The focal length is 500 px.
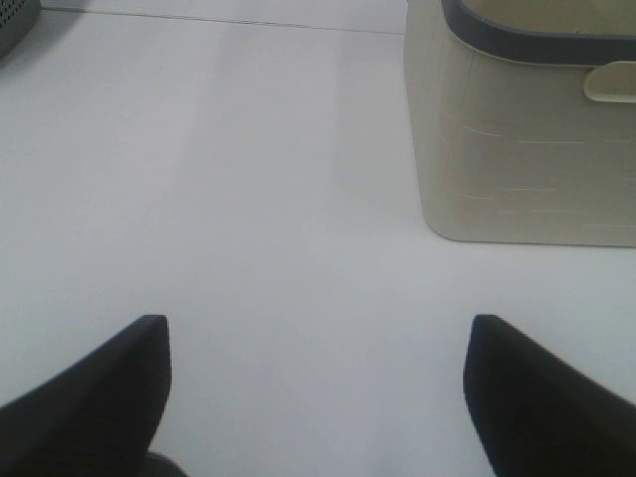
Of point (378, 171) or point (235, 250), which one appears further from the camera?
point (378, 171)

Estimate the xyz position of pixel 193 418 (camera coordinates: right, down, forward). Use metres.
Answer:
(-0.085, 0.135, 0.342)

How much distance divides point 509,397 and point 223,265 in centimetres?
34.5

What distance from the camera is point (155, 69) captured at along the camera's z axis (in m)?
0.610

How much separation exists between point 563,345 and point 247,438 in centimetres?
24.1

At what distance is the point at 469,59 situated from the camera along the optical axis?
31.2 cm

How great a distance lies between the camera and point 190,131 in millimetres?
535

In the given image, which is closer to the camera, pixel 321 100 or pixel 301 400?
pixel 301 400

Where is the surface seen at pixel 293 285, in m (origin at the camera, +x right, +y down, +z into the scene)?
(-0.020, 0.053, 0.411)

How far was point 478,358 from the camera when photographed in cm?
11.3

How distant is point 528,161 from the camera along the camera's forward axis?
0.359m

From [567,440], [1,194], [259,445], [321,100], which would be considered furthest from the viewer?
[321,100]

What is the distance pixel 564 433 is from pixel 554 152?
310mm

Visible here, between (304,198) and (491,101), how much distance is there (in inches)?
8.01

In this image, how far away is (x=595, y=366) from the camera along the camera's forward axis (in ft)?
1.204

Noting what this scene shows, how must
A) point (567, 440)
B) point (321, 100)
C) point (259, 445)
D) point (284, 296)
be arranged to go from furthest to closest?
1. point (321, 100)
2. point (284, 296)
3. point (259, 445)
4. point (567, 440)

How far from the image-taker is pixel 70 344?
377 mm

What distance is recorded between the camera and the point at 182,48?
642 millimetres

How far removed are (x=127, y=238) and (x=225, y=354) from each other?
14.6cm

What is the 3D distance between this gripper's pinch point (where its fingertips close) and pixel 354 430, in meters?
0.243

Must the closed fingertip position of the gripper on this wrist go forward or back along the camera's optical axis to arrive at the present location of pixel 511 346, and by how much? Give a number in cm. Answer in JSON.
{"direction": "back", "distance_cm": 2.1}

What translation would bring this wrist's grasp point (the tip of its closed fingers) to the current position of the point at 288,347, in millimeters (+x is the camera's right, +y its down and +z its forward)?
(-22, 64, 255)

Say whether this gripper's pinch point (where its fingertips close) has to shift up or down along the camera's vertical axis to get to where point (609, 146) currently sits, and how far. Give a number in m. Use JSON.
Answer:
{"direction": "up", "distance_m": 0.082}

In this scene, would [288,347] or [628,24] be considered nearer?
[288,347]

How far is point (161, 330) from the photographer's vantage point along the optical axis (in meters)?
0.114

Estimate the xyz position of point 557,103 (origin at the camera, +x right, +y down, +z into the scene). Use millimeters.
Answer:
(151, -74, 317)

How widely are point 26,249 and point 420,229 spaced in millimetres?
346
